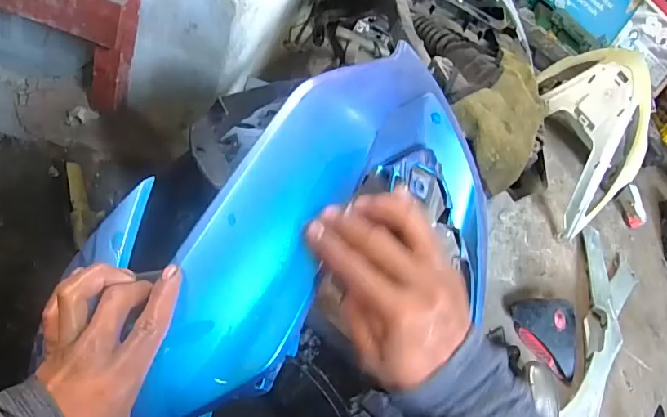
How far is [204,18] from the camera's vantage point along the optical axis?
2.465ft

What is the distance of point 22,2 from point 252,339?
0.737 metres

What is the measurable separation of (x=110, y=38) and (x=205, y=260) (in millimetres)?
571

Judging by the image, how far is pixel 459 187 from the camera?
0.451 meters

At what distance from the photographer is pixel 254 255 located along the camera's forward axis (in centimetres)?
31.9

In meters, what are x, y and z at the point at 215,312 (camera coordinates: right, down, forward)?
(-0.073, 0.065, 0.304)

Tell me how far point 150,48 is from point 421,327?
2.447ft

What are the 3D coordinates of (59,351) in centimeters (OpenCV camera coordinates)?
(-15.8, 8.3, 25.4)

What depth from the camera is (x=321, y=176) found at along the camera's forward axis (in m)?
0.344

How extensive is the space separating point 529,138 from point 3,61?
97.9 centimetres

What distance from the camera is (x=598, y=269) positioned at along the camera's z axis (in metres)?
1.259

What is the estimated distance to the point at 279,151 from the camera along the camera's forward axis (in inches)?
13.39

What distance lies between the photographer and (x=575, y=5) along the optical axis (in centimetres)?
203.8

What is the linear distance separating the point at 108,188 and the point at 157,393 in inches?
25.20

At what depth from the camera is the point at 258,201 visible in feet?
1.072

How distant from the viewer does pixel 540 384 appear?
92.4cm

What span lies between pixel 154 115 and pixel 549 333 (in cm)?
94.0

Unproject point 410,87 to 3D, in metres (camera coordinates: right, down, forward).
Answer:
(0.071, -0.104, 0.428)
